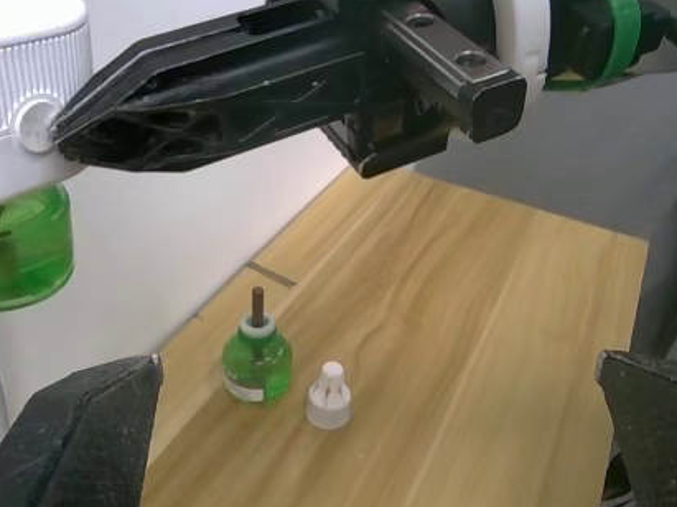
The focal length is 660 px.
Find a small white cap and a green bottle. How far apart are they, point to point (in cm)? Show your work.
Small white cap: at (330, 395), depth ≈ 39.7 cm
Green bottle: at (256, 358), depth ≈ 40.1 cm
Gap across the image ≈ 5.1 cm
Depth gap = 40.1 − 39.7 = 0.4 cm
Distance = √(gap across the image² + depth gap²) = √(5.1² + 0.4²) = 5.1 cm
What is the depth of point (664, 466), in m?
0.08
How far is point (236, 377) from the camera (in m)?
0.41
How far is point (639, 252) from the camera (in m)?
0.59
